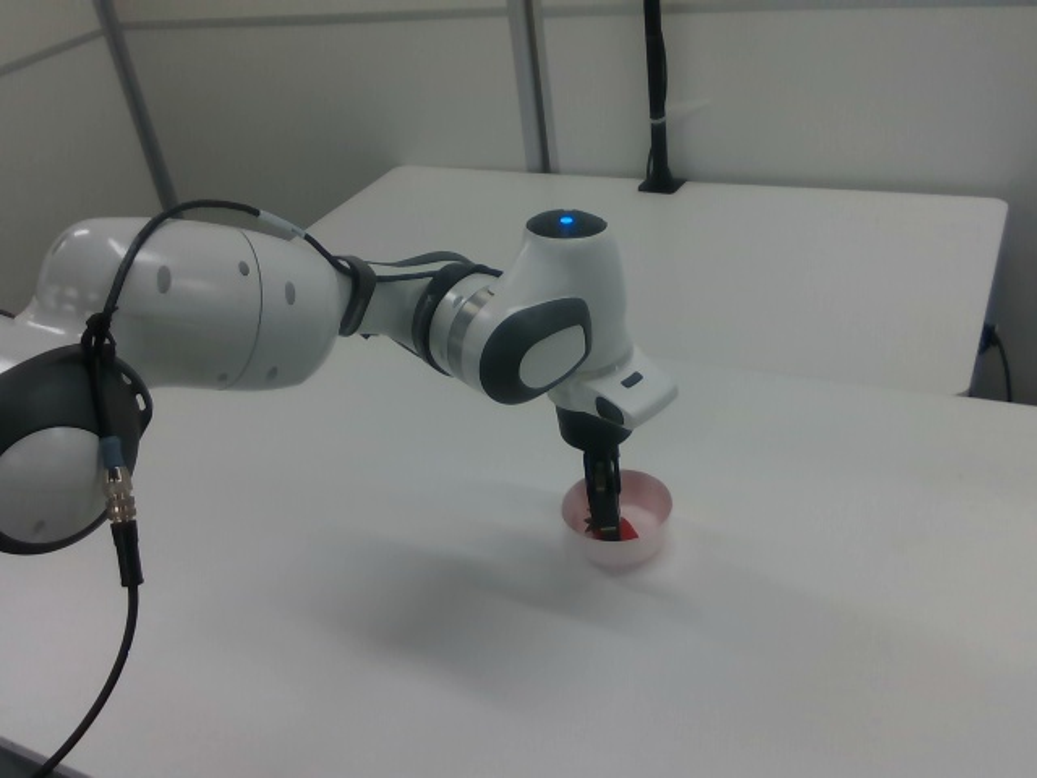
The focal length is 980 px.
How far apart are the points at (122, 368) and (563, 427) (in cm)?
47.2
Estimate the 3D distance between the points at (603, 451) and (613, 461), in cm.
3.4
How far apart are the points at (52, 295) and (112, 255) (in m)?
0.044
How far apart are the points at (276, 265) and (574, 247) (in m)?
0.268
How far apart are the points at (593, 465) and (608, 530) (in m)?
0.081
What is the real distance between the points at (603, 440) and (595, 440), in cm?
0.8
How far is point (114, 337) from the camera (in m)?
0.575
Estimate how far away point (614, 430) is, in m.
0.931
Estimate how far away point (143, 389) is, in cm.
57.4
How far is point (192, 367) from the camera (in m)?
0.615
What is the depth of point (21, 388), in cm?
51.7
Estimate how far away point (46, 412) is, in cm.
51.3
